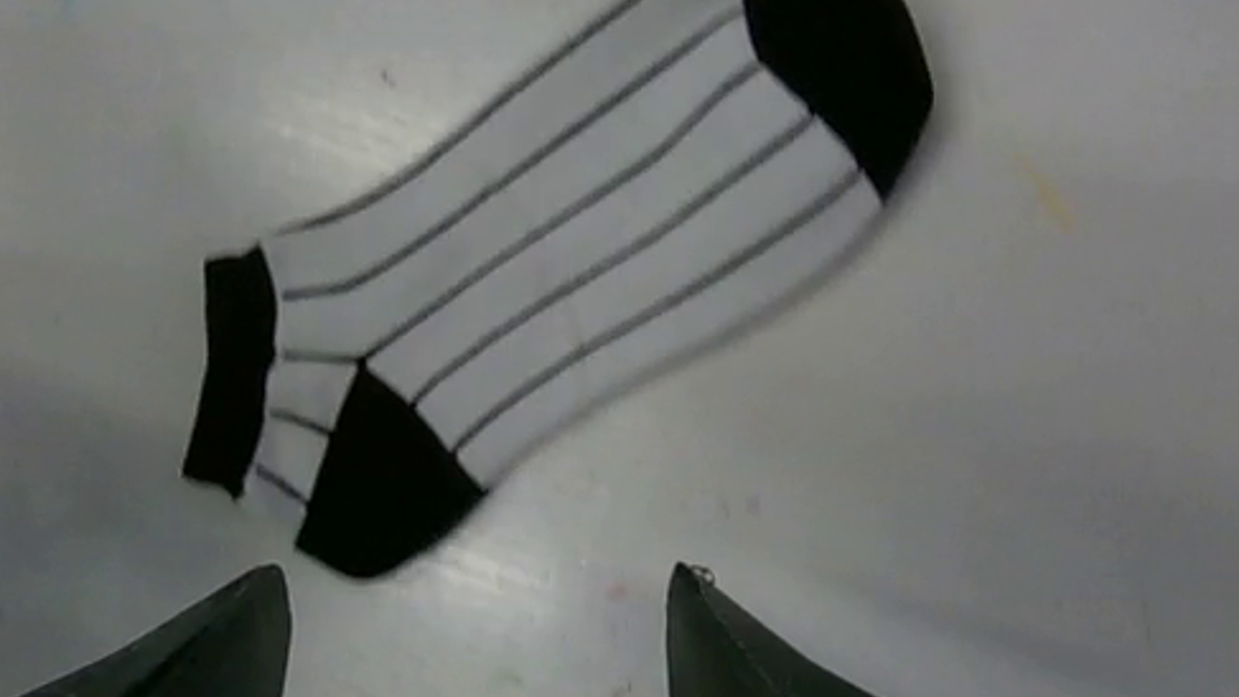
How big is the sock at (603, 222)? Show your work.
Actual span ≈ 22.1 cm
Edge pixels: (201, 479), (913, 24)
Span in pixels = √((913 − 201)² + (479 − 24)²) = 845 px
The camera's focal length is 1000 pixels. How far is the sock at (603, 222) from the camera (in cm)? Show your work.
Depth = focal length × actual span ÷ span in pixels = 1000 × 22.1 ÷ 845 = 26.2 cm
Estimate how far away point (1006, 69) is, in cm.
22.2
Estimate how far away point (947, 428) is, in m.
0.234
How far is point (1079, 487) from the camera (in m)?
0.228
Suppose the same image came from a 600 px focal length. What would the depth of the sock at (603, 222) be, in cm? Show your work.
Depth = focal length × actual span ÷ span in pixels = 600 × 22.1 ÷ 845 = 15.7 cm
